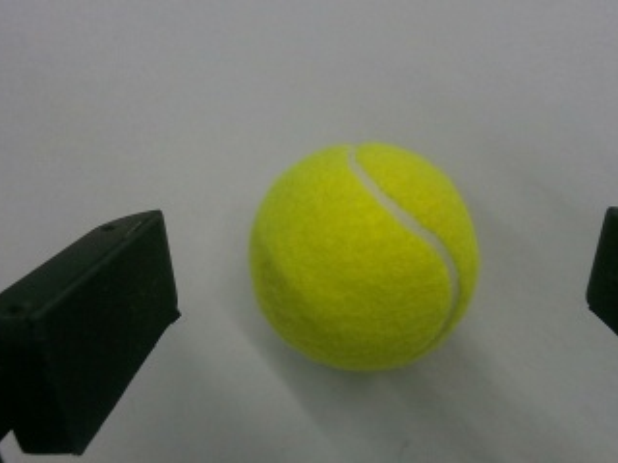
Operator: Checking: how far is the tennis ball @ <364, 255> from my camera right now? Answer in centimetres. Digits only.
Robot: 9.7
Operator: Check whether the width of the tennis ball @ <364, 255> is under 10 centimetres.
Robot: Yes
